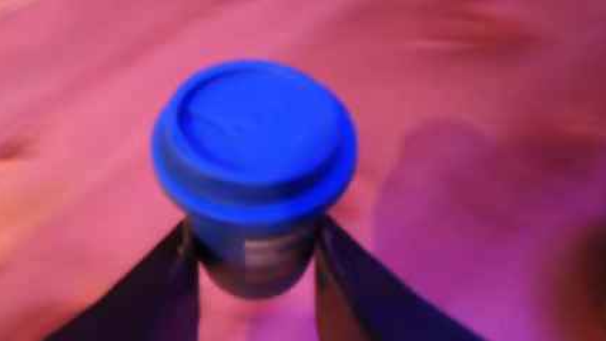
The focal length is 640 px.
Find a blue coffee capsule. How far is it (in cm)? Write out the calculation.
Location: (255, 154)
Opposite edges: (203, 246), (295, 69)
Size in pixels = √((295 − 203)² + (246 − 69)²) = 199 px
Actual size ≈ 3.6 cm
Depth = focal length × actual size ÷ size in pixels = 640 × 3.6 ÷ 199 = 11.6 cm
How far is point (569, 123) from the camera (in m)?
0.285
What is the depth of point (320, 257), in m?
0.108
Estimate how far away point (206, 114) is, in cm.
11.2
